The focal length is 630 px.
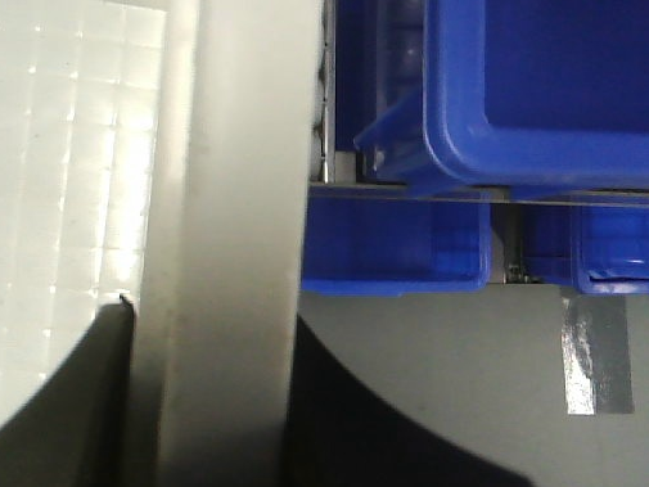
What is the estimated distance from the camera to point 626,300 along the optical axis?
1.209m

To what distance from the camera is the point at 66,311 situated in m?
0.284

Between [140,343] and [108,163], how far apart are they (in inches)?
8.20

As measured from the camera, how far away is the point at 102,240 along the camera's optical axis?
0.932 feet

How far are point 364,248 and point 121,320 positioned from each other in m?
0.887

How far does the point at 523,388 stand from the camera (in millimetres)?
1196

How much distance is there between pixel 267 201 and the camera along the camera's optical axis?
83mm

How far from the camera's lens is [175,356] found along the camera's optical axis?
0.081m

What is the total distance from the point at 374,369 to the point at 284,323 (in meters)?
1.080

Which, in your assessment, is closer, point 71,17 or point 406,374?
point 71,17

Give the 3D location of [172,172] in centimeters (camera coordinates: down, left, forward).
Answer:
(-0.9, 2.0, 8.2)

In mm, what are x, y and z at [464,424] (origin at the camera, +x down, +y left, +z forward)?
(317, -245, 1135)

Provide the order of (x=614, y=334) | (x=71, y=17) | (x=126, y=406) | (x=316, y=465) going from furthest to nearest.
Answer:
(x=614, y=334), (x=71, y=17), (x=126, y=406), (x=316, y=465)

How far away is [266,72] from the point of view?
81 millimetres

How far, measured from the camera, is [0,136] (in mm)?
281

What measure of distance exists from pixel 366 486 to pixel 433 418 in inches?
43.73

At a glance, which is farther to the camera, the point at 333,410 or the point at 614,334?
the point at 614,334
